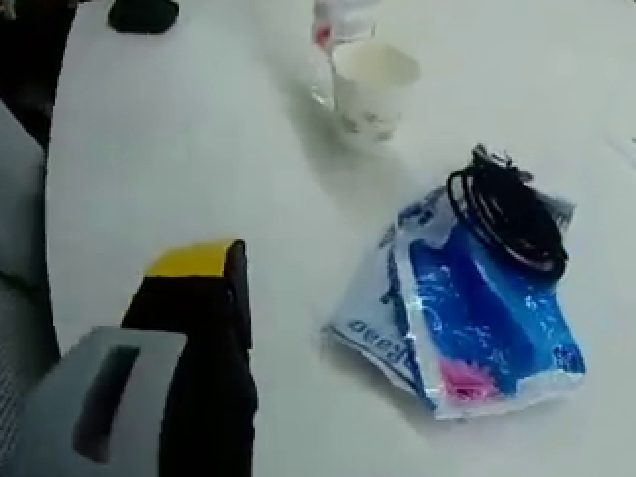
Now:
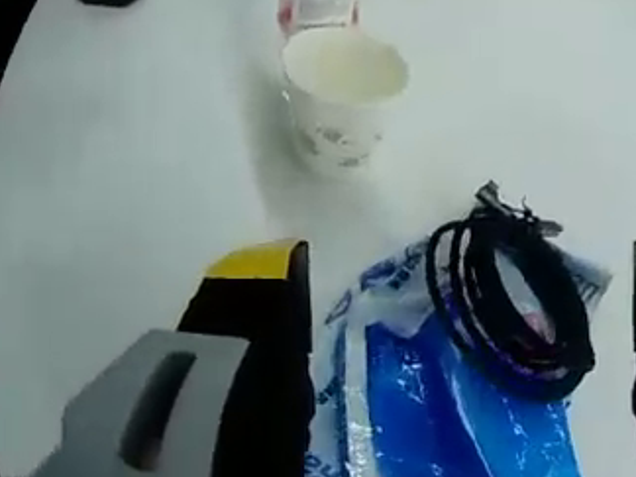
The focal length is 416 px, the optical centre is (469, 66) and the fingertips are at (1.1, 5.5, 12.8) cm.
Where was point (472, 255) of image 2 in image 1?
[478, 190]
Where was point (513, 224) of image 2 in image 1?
[501, 171]
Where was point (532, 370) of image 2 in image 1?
[533, 261]
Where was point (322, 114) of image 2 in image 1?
[364, 101]
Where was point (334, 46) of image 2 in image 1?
[366, 53]
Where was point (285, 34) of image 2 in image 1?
[323, 48]
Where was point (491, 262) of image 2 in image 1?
[491, 195]
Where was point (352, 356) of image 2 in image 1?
[402, 267]
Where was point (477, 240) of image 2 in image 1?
[478, 182]
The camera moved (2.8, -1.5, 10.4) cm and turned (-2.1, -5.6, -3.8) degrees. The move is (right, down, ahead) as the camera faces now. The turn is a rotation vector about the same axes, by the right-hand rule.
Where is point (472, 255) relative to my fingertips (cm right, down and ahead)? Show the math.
In image 1: (478, 190)
Lens distortion: too large to triangulate
Depth by eye: about 19.6 cm
Right of the camera: about 0.1 cm
Down from the camera: about 9.6 cm
From the fingertips = (right, down, depth) - fingertips = (0.1, 9.6, 19.6) - (1.1, 5.5, 12.8) = (-1.0, 4.1, 6.8) cm
Between the fingers? no
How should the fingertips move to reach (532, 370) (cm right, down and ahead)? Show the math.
In image 1: (533, 261)
Lens distortion: too large to triangulate
Depth by eye: about 15.1 cm
Right of the camera: about 2.9 cm
Down from the camera: about 13.9 cm
From the fingertips = (right, down, depth) - fingertips = (2.9, 13.9, 15.1) - (1.1, 5.5, 12.8) = (1.8, 8.4, 2.3) cm
Between the fingers? no
